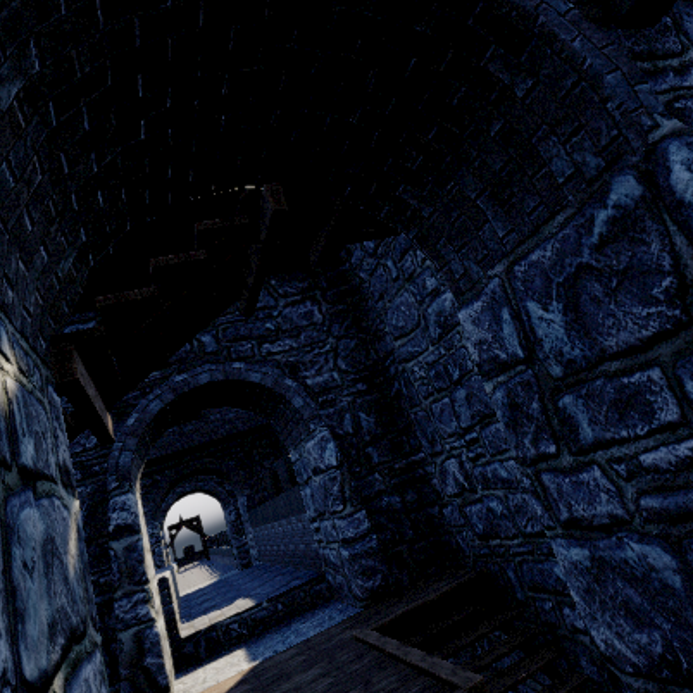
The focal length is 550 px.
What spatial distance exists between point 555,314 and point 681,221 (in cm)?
105

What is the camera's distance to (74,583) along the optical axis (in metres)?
2.75

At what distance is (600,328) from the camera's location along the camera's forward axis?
3.02 metres

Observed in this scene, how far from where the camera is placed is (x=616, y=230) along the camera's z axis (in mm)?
2726

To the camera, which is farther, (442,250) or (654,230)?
(442,250)

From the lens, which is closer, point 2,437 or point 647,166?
point 2,437

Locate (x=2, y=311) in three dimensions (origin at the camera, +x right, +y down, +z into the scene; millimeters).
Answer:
(-1359, -161, 2322)

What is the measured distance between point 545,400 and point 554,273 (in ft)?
2.96

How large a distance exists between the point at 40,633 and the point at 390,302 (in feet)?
25.3

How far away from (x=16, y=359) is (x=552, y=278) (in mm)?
2788

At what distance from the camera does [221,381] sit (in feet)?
31.8

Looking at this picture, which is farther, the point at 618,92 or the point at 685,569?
the point at 685,569

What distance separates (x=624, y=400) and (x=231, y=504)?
2705cm

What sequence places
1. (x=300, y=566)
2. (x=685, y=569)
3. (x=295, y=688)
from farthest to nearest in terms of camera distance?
(x=300, y=566)
(x=295, y=688)
(x=685, y=569)

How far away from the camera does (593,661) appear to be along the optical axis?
6.67 metres

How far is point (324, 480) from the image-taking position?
9568mm

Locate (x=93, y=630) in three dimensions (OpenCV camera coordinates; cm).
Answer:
(-121, 135, 301)

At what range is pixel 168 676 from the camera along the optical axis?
830 centimetres

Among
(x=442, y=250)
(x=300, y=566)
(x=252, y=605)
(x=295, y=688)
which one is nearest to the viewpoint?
(x=442, y=250)

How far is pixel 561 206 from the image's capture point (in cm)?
303

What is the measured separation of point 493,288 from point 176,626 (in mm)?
9121

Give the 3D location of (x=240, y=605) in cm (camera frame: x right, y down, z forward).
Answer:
(-195, 484, 1152)

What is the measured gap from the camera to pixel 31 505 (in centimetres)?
219
